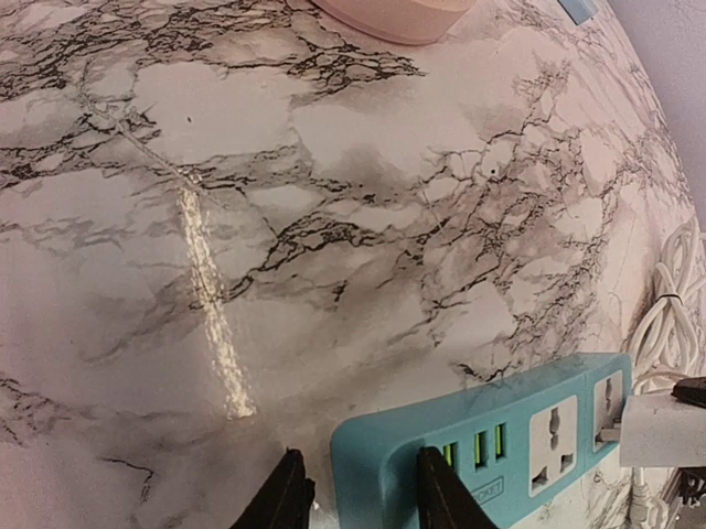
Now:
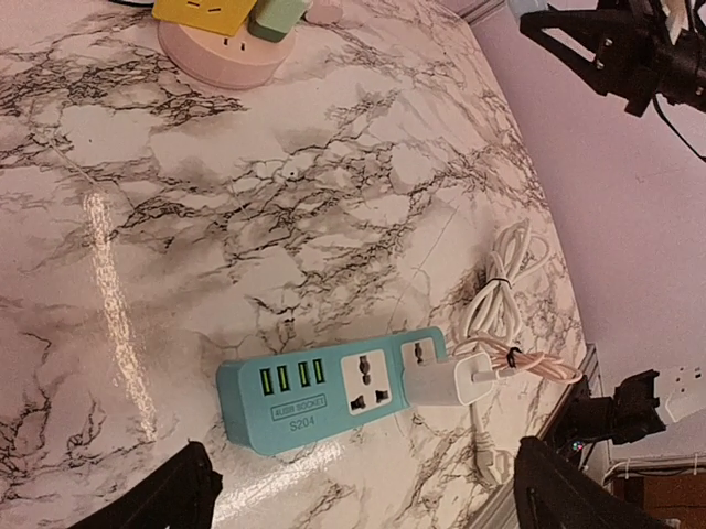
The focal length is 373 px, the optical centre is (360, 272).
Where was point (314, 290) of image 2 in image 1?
[526, 340]
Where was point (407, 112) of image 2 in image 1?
[582, 89]
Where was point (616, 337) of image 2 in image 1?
out of view
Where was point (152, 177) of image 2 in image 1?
[303, 180]
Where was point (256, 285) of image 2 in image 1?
[463, 345]
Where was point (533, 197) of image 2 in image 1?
[682, 190]
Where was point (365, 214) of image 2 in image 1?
[568, 226]
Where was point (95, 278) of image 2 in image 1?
[219, 363]
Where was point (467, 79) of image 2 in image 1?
[615, 50]
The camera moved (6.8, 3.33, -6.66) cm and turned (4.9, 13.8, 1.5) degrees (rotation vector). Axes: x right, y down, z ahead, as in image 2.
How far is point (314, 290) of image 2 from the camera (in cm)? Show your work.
In image 1: (526, 340)
Lens distortion: too large to triangulate
Depth by eye: about 24.0 cm
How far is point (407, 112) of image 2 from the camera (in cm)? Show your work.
In image 1: (582, 89)
Lens distortion: too large to triangulate
Depth by eye: about 37.0 cm
